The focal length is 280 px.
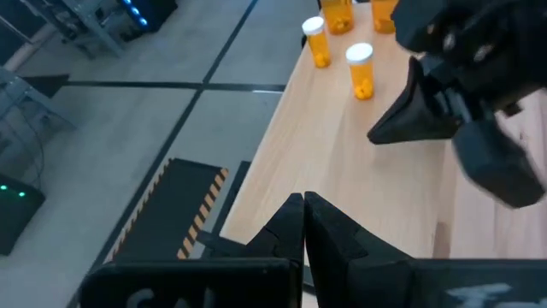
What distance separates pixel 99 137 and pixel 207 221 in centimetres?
146.7

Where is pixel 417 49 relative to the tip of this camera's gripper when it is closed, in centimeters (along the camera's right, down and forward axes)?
(7.7, -8.5, 5.9)

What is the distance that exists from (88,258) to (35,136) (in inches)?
69.62

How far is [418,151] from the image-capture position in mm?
267

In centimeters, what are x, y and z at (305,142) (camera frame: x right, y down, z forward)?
(3.4, -1.7, 31.9)

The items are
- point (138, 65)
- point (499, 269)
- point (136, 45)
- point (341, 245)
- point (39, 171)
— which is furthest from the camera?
point (136, 45)

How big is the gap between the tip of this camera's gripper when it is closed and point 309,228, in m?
0.021

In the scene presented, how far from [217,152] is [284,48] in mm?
964

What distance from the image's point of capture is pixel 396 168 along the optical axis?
0.871 feet

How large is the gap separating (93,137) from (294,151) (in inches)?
100.62

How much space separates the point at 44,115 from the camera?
271.4cm

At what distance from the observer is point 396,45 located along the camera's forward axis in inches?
13.90

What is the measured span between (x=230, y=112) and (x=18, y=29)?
12.167ft

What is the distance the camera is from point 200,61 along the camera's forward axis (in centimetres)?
237.8

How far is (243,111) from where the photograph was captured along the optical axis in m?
1.855

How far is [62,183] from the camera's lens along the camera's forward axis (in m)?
2.138

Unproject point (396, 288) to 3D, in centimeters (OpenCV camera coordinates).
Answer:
(1.7, 1.9, 3.9)

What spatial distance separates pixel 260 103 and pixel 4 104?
1908mm

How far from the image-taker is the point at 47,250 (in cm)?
181.5

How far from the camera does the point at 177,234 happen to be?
4.920 ft

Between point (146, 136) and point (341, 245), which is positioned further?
point (146, 136)

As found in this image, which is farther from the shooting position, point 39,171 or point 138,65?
point 138,65

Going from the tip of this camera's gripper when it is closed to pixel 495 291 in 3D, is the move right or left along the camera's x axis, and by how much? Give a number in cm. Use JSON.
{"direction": "right", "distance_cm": 1.9}

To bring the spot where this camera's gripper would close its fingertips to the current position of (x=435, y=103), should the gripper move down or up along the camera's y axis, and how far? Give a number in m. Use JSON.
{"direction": "up", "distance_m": 0.059}

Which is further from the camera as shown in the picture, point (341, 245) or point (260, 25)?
point (260, 25)

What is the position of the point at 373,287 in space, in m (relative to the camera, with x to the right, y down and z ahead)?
(0.017, 0.022, 0.046)

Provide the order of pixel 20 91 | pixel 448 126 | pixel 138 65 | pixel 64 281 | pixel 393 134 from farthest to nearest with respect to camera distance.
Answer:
pixel 138 65 > pixel 20 91 > pixel 64 281 > pixel 393 134 > pixel 448 126
